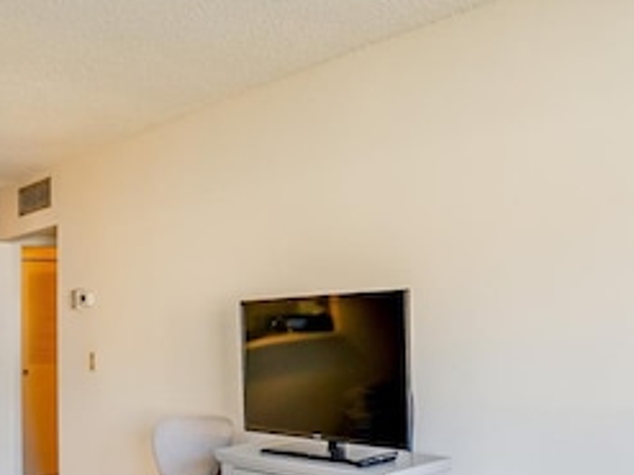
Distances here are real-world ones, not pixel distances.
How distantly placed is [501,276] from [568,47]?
2.65 ft

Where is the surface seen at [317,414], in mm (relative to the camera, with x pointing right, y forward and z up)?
(6, 3127, -718)

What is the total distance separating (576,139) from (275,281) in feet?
5.39

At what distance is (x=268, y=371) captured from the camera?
11.2 feet

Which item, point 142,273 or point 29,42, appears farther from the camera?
point 142,273

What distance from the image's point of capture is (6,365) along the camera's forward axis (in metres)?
6.29

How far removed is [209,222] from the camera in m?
4.21

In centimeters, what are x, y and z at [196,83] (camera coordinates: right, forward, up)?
(-55, 392, 70)

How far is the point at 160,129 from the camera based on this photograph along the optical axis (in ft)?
15.3

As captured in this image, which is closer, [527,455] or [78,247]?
[527,455]

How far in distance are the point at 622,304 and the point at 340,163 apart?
1.45 metres

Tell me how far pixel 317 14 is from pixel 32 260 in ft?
16.7

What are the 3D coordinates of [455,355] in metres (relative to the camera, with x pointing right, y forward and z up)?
(0.54, 2.96, -0.46)

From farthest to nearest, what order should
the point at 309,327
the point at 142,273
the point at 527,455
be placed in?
the point at 142,273 → the point at 309,327 → the point at 527,455

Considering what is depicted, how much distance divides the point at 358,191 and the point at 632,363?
55.8 inches

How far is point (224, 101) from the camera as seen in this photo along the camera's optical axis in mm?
4181

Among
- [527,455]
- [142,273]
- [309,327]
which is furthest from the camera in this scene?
[142,273]

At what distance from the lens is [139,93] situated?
4.07 meters

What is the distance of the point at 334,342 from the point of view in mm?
3074

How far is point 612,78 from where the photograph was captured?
2.58 meters

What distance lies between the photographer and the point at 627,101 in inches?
99.7

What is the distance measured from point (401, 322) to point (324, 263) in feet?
2.66

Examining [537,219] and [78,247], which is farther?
[78,247]
